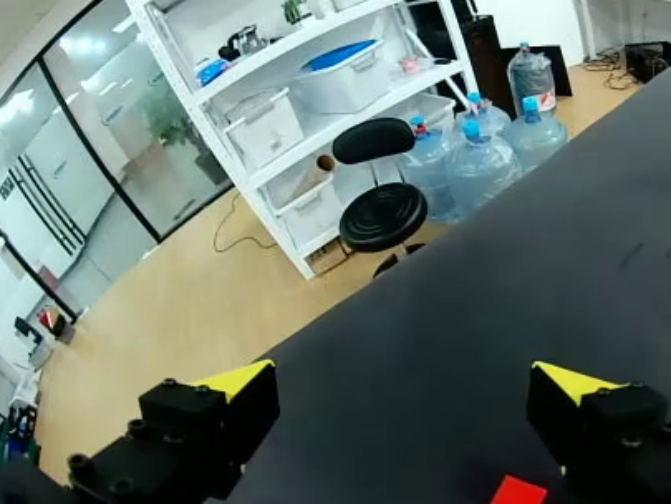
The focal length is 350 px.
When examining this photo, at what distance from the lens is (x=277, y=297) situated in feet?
5.75

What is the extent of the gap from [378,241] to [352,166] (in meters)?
0.46

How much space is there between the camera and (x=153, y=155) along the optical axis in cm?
278.2

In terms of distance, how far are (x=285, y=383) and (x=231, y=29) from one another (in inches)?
67.06

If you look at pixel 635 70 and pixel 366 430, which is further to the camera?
pixel 635 70

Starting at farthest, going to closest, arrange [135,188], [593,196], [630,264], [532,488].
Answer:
1. [135,188]
2. [593,196]
3. [630,264]
4. [532,488]

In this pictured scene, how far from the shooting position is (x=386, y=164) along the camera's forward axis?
1325 millimetres

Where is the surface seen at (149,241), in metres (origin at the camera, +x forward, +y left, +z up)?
(3.164, 1.887, 0.089)

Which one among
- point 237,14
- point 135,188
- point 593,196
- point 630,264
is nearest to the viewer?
point 630,264

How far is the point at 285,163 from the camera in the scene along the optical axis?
54.40 inches

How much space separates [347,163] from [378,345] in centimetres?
101.0

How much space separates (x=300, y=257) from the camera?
1633mm

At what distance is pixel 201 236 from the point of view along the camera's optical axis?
9.013 feet

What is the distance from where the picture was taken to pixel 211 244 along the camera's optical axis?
253.5cm

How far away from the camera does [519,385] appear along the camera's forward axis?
0.768 feet

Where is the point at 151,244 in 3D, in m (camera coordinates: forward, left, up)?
(3.184, 1.877, 0.057)

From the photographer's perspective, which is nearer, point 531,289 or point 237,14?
point 531,289

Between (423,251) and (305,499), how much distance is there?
29.1 centimetres

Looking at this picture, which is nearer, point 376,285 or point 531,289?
point 531,289

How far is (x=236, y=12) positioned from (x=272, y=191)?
93.9 cm

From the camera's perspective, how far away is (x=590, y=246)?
27.9 cm

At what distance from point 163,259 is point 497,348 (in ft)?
10.09

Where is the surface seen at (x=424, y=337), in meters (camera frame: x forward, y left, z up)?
(0.311, -0.081, -0.080)
